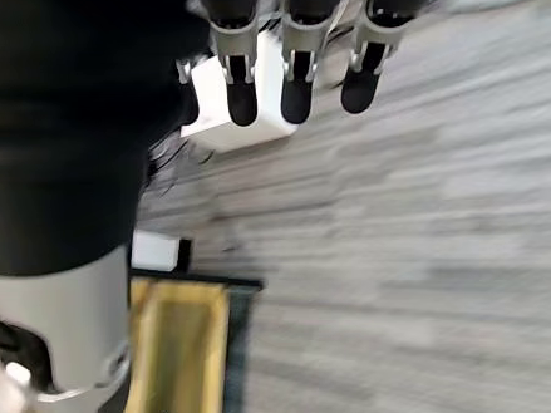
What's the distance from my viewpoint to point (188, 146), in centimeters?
110.7 centimeters
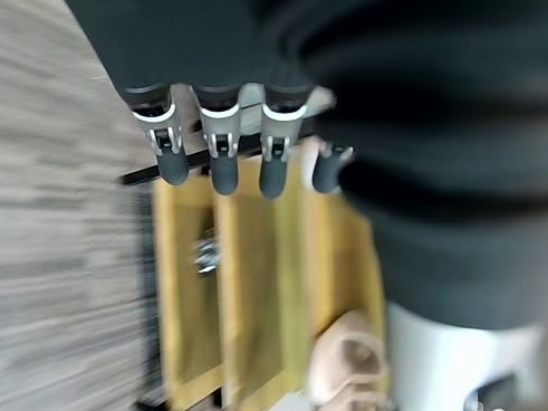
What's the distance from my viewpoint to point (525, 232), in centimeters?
6.4 centimeters
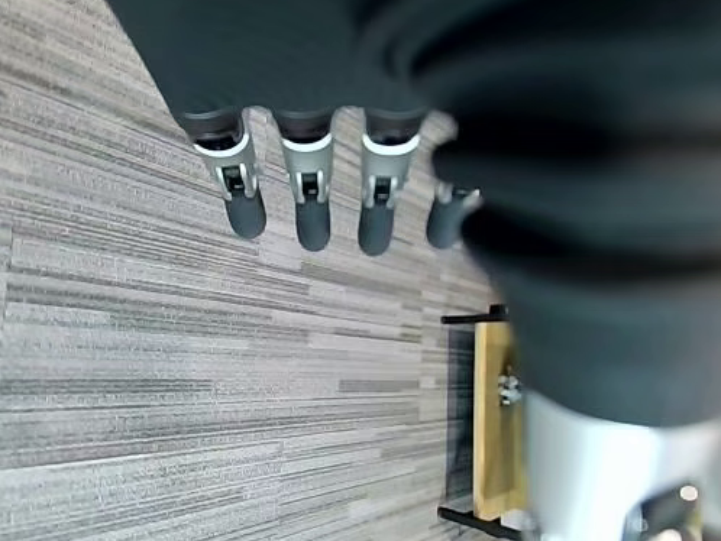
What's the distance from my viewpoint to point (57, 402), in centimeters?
54.9 centimeters
